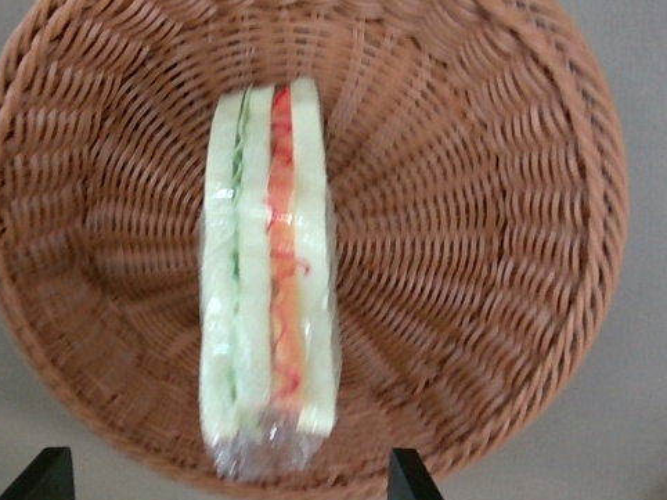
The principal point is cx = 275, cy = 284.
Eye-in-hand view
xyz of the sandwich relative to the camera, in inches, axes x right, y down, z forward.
(-0.1, -0.1, 8.0)
